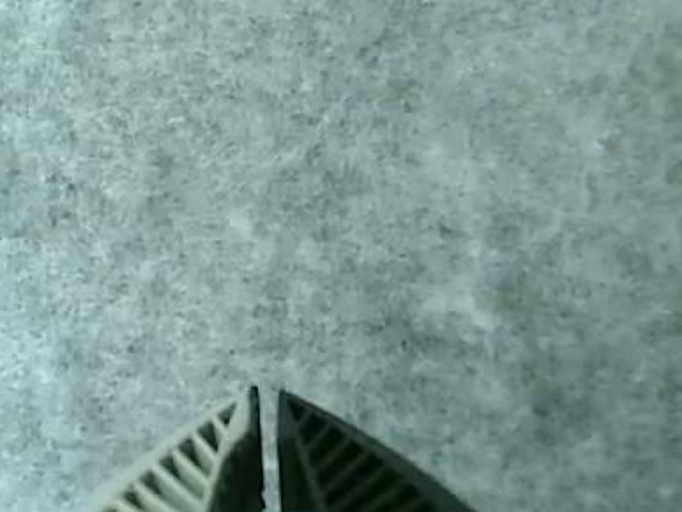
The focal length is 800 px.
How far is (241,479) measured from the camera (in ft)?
0.378

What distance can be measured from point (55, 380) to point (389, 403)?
0.236 ft

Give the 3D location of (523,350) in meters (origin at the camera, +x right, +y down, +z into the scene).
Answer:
(0.036, 0.018, 0.154)

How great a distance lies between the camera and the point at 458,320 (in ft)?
0.515

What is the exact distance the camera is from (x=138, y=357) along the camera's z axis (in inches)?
6.58

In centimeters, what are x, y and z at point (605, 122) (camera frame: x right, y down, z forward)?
(5.2, -2.6, 15.9)

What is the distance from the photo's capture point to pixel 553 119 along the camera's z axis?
0.529 feet

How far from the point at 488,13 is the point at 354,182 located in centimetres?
4.4

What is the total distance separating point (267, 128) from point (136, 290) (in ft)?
0.145

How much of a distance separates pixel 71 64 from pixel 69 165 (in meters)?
0.023

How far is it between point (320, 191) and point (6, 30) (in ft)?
0.272

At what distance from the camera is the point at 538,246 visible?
0.157 metres

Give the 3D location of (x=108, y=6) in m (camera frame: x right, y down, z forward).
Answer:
(-0.051, -0.055, 0.182)

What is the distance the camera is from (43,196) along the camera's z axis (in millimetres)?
177

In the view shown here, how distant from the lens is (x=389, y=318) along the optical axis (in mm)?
159

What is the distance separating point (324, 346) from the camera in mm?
161

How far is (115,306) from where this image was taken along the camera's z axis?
6.70 inches
